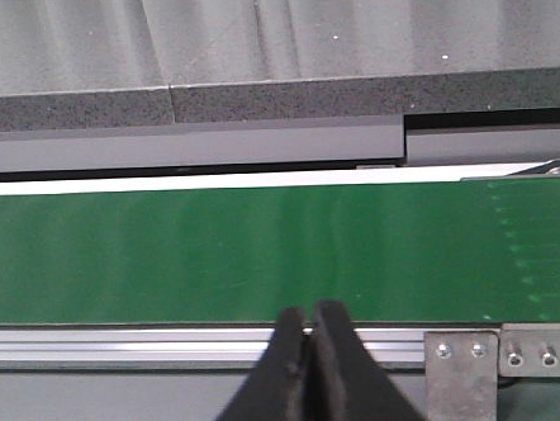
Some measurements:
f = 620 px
- depth check: the surface at (323, 65) vs the surface at (384, 211), which is farther
(a) the surface at (323, 65)
(b) the surface at (384, 211)
- (a)
- Let me check the distance from the surface at (46, 292) to the surface at (323, 65).
(a) 1.605m
(b) 0.367m
(c) 0.767m
(d) 0.175m
- (b)
- From this vantage point, how far off is the surface at (470, 375)?
(a) 0.139m
(b) 0.648m
(c) 0.301m
- (c)
